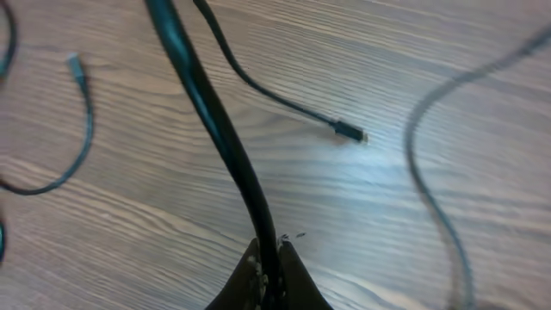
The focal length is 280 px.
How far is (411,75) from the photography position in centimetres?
26.1

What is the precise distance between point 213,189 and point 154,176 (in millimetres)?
60

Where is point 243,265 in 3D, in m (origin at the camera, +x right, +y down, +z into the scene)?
(-0.009, 0.028, 0.073)

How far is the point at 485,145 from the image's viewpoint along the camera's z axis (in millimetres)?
252

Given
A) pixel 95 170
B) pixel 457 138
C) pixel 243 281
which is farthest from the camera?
pixel 95 170

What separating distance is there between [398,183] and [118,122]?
278 millimetres

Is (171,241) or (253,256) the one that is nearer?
(253,256)

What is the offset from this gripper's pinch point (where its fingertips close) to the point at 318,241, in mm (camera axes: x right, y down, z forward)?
(40, 45, 162)

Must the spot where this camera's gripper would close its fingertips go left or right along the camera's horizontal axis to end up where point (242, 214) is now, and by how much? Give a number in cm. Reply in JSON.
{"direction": "left", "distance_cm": 3.1}

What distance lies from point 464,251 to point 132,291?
0.312 meters

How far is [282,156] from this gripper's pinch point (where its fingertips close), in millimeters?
174

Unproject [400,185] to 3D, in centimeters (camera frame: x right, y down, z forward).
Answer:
(11.4, 2.7, 25.6)

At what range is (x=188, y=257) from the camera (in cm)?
26.6

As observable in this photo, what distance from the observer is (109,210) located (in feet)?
0.903

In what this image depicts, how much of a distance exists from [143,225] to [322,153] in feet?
0.613

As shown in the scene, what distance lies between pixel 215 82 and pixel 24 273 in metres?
0.271

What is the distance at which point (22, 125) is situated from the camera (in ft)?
0.944

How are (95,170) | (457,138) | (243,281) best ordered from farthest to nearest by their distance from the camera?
(95,170)
(457,138)
(243,281)

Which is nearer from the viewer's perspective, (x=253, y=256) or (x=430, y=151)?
(x=253, y=256)

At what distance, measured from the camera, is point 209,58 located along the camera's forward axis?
10.93 inches

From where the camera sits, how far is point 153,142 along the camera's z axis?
0.276m

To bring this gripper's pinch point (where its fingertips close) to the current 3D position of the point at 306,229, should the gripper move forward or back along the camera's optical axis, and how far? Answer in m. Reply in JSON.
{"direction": "forward", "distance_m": 0.164}

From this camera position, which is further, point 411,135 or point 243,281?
point 411,135

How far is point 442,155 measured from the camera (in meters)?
0.254

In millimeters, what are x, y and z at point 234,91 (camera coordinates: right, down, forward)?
(-41, -63, 273)

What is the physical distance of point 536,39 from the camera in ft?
0.836

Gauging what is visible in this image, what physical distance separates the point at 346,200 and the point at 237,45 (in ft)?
0.602
